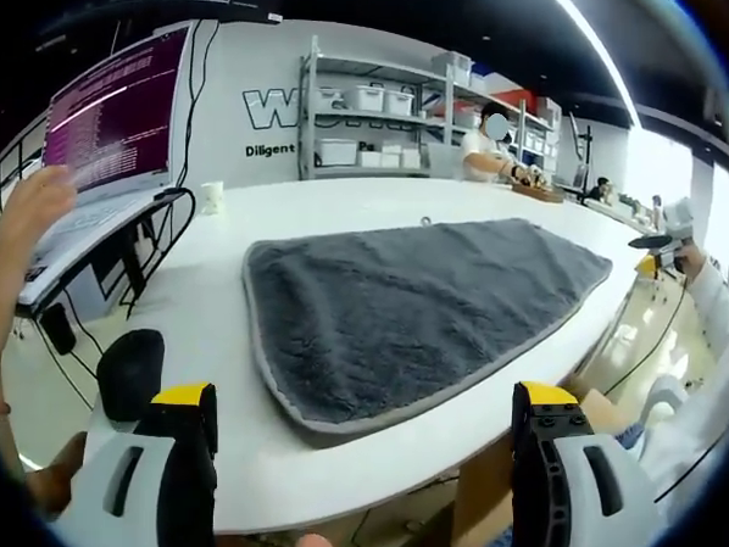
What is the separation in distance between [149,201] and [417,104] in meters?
3.46

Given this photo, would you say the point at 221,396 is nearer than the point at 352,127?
Yes

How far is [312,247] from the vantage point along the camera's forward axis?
367 mm

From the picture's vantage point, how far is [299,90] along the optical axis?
2.20 meters

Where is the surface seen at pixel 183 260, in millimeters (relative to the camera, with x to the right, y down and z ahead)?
(-304, -23, 358)

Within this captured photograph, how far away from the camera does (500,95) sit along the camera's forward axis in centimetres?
329.2

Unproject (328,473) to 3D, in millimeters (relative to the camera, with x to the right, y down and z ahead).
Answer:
(-20, 115, 115)

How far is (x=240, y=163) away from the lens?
7.515 feet

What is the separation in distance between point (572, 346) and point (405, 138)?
10.832 feet

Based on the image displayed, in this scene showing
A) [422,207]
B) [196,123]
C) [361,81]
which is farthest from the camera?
[361,81]

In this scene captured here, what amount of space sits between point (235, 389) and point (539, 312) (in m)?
0.32

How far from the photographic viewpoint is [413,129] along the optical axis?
2.95 meters

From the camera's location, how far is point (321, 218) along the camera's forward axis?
55.3 cm

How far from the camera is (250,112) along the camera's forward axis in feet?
6.86

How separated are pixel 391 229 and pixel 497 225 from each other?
28.1cm

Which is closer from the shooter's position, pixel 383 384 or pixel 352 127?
pixel 383 384

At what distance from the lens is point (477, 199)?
35.39 inches
